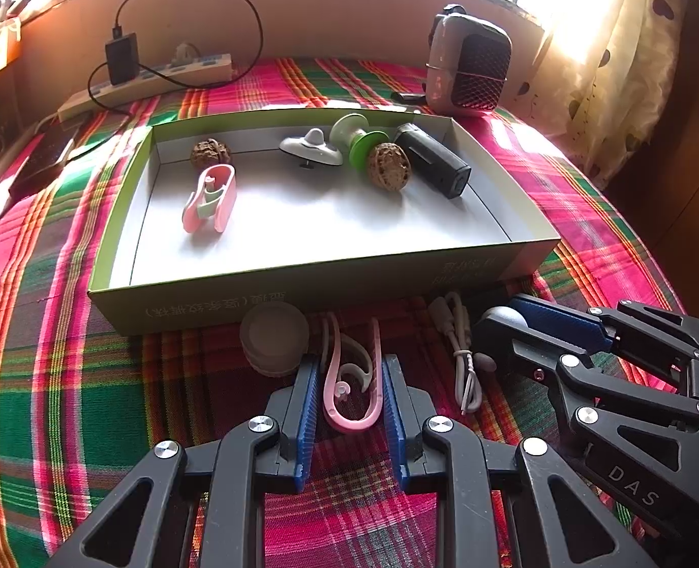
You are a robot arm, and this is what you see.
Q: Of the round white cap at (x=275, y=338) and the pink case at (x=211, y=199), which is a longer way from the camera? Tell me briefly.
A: Farther: the pink case
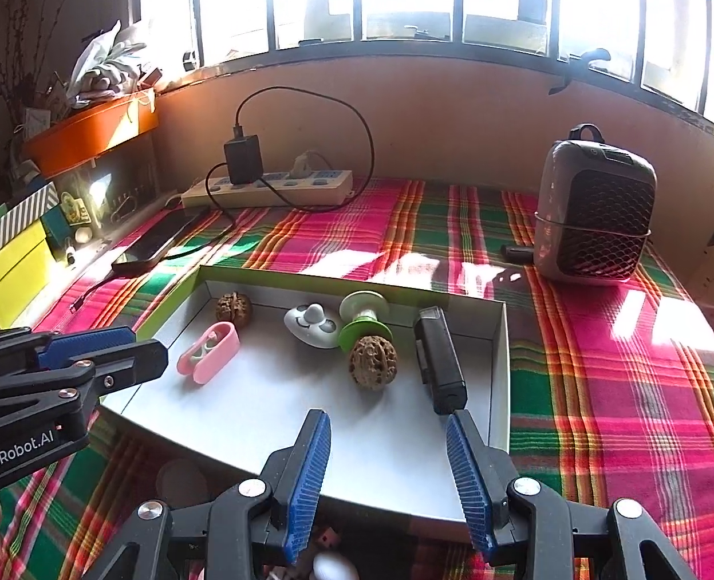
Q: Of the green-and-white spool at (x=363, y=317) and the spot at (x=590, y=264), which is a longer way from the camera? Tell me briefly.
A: Farther: the spot at (x=590, y=264)
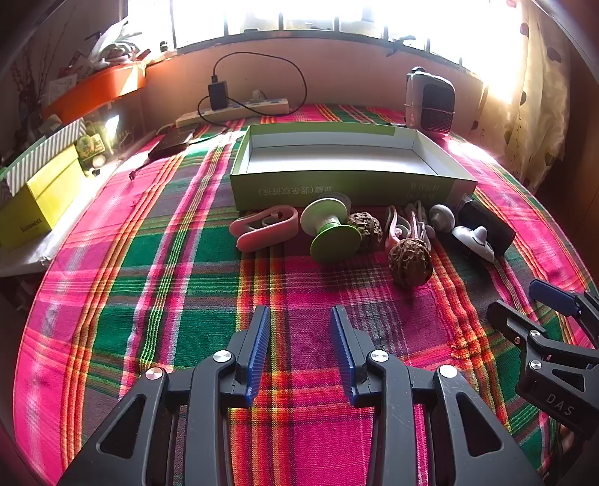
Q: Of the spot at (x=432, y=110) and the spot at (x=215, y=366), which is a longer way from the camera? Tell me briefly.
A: Farther: the spot at (x=432, y=110)
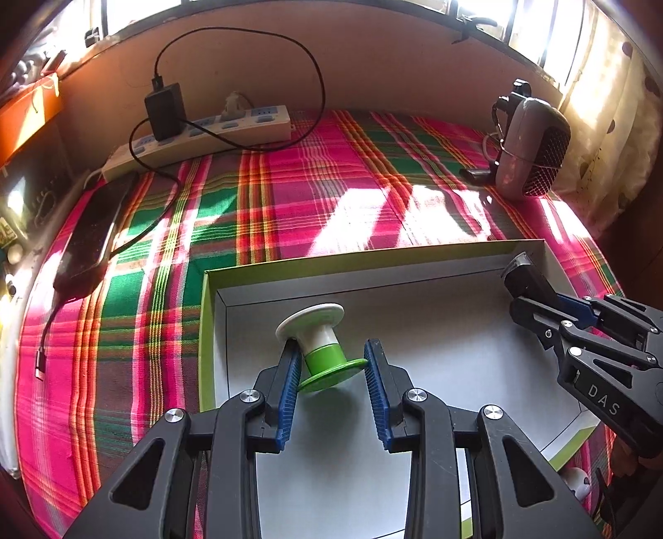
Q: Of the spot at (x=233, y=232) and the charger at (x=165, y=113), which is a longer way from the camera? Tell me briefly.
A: Farther: the charger at (x=165, y=113)
